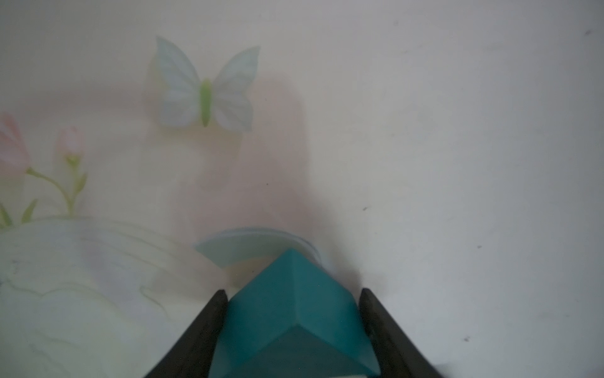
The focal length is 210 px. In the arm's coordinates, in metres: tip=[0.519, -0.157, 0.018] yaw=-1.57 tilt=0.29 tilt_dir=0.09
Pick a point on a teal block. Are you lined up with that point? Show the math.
Teal block: pixel (292, 332)
Where the gripper would land: (296, 294)
Gap right in the picture ≈ 0.000 m
Gap up in the picture ≈ 0.012 m (measured parallel to the ground, though from here the point appears below the landing spot)
Picture right, in the arm's axes = (cos(yaw), sin(yaw)) = (cos(-1.57), sin(-1.57)) = (0.001, -1.000)
Picture up, in the arm's axes = (-sin(yaw), cos(yaw)) = (1.000, 0.001)
Move = gap right × picture right + gap up × picture up = 0.000 × (0.001, -1.000) + 0.012 × (1.000, 0.001) = (0.012, 0.000) m
New position = tip + move = (0.519, -0.157) + (0.012, 0.000) = (0.531, -0.157) m
Length of the move = √(0.012² + 0.000²) = 0.012 m
Lined up (within 0.02 m)? 0.012 < 0.02, so yes
